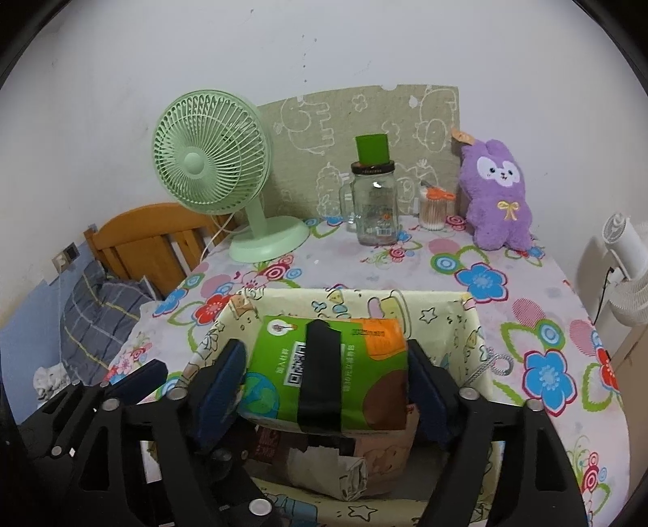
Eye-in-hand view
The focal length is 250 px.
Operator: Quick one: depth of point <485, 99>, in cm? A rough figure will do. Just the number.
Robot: 32
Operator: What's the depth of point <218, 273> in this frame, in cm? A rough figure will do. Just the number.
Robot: 44
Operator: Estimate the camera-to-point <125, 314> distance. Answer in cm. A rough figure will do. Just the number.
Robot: 67
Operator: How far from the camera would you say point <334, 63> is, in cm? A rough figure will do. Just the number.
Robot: 35
